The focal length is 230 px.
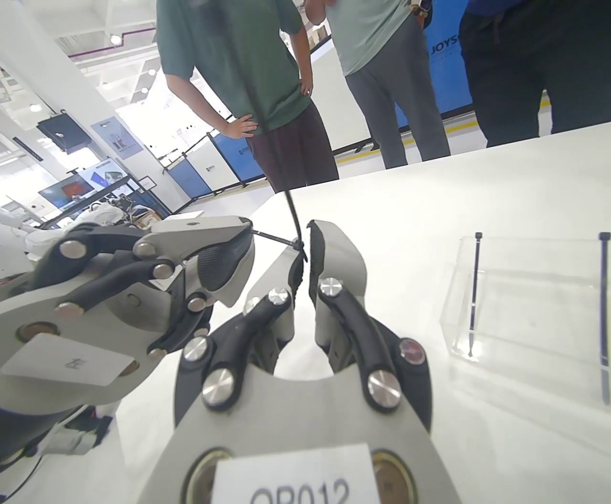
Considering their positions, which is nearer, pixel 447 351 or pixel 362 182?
pixel 447 351

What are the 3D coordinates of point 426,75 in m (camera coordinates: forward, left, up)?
(0.865, -0.469, 0.664)

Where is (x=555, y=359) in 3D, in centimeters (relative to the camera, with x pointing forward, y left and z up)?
(14.0, -16.2, -7.8)

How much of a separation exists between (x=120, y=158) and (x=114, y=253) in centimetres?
412.1

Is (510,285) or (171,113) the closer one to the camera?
(510,285)

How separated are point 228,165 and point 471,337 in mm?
3970

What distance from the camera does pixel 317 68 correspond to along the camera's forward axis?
204.7cm

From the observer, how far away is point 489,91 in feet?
2.04

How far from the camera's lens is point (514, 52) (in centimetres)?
53.7

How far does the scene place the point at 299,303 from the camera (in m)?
0.29

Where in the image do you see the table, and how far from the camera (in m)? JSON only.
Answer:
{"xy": [476, 182], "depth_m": 0.301}

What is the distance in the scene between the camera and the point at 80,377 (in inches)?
3.91

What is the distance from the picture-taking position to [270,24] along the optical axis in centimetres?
72.6

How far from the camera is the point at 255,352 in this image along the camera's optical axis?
7.1 cm

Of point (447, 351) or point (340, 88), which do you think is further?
point (340, 88)

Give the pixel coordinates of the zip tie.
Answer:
(292, 215)

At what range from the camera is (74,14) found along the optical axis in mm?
2574

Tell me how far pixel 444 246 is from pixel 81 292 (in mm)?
296

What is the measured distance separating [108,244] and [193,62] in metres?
0.92
